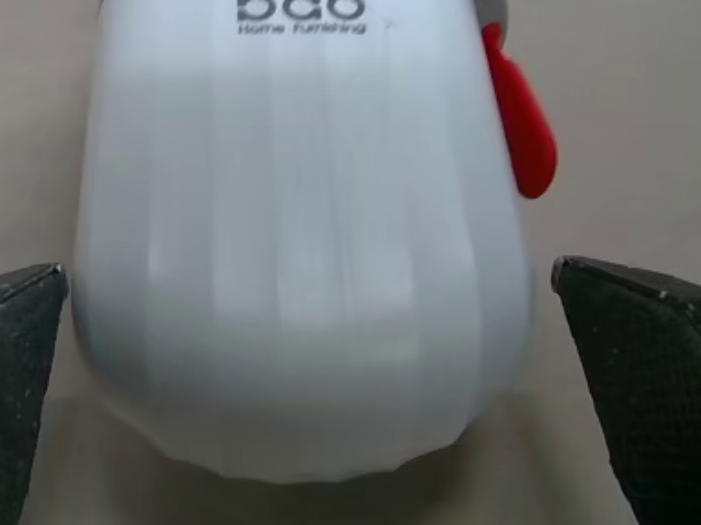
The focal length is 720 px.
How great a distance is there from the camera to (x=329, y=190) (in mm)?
87

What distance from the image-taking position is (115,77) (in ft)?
0.321

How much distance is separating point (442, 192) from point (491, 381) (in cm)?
2.3

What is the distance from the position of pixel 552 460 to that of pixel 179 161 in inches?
2.69

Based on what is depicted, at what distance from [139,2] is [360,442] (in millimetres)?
72

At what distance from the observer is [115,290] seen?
8.1 centimetres

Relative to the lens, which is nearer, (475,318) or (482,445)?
(475,318)

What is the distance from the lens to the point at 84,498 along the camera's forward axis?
0.097 meters

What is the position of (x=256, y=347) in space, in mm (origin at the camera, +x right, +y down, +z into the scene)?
(-10, 9, 78)

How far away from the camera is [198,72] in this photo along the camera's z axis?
9.6 centimetres

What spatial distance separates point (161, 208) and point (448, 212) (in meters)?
0.035

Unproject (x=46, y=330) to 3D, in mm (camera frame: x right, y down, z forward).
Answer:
(-39, 9, 89)

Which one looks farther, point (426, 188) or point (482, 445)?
point (482, 445)

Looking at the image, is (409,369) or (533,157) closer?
(409,369)

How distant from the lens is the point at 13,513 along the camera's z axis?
0.251 ft

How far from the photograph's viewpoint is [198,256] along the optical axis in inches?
3.20

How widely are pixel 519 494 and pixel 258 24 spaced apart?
0.252ft

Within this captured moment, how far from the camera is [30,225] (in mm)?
123

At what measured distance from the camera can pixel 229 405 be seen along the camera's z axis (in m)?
0.079

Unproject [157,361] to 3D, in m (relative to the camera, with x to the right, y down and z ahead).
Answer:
(-0.021, 0.011, 0.079)

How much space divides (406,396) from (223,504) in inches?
1.43
